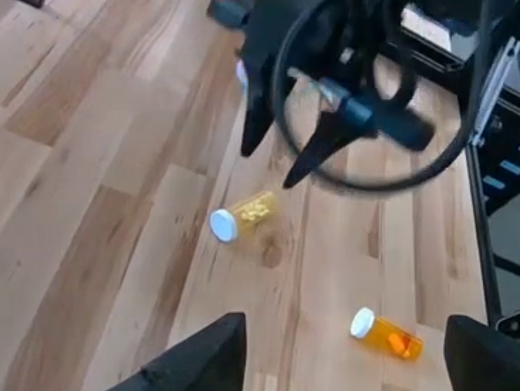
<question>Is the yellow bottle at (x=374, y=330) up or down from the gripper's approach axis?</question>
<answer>down</answer>
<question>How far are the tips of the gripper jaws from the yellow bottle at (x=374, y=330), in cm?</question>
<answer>approx. 30.9 centimetres</answer>
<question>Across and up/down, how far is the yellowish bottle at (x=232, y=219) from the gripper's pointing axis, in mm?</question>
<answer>79 millimetres left, 48 millimetres down</answer>
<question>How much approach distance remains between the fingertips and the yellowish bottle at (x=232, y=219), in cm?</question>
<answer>approx. 28.0 centimetres</answer>
